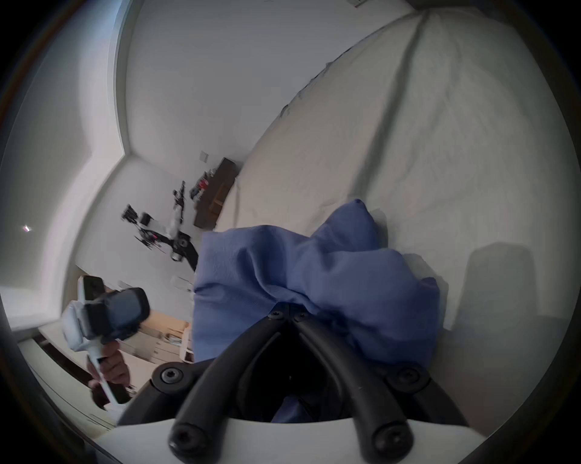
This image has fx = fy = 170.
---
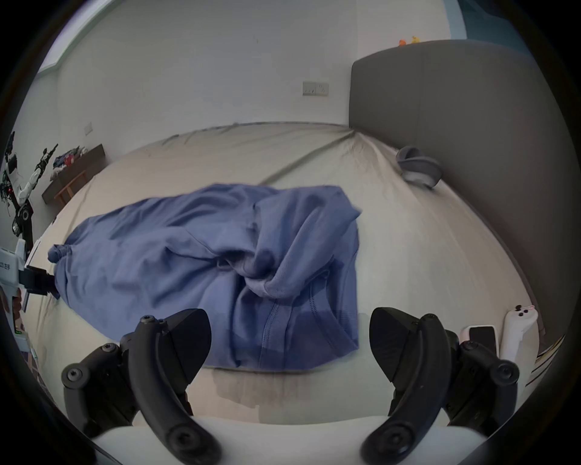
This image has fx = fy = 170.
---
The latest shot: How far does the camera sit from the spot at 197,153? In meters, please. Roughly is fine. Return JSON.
{"estimate_m": 0.5}
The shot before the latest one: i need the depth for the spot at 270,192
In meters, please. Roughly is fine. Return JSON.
{"estimate_m": 0.3}
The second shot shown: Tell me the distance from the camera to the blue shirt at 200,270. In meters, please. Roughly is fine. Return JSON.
{"estimate_m": 0.2}
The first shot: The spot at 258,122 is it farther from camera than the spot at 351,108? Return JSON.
{"estimate": true}
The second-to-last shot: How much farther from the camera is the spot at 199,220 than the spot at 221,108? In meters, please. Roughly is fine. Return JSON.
{"estimate_m": 0.9}
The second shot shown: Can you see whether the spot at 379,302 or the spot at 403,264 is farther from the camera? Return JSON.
{"estimate": "spot at 403,264"}
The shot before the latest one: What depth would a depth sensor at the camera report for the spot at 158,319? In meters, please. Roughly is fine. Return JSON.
{"estimate_m": 2.5}
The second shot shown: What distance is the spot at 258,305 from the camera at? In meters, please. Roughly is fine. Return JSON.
{"estimate_m": 0.2}
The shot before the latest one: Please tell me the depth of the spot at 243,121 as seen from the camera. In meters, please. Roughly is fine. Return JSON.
{"estimate_m": 1.3}
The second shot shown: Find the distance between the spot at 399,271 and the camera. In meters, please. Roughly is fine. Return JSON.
{"estimate_m": 0.2}
